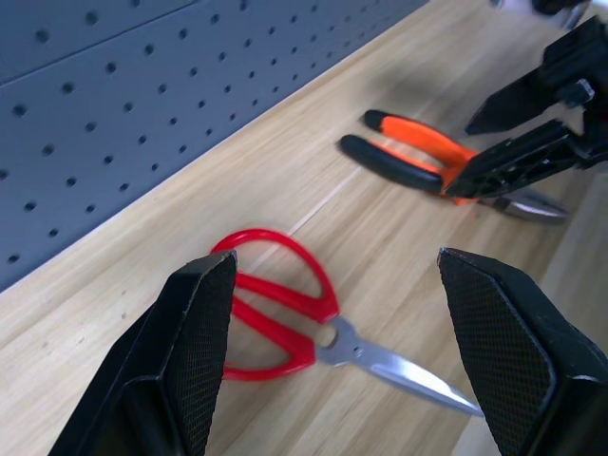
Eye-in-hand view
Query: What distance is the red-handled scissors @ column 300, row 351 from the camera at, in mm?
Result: Somewhere near 197mm.
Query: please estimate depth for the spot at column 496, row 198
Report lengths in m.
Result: That's 0.249m.
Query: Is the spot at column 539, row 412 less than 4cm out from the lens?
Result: no
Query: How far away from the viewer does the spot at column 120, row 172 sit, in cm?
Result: Maybe 25.2cm.
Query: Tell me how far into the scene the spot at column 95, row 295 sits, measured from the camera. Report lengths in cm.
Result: Roughly 21.9cm.
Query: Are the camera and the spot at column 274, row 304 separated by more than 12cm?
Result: yes
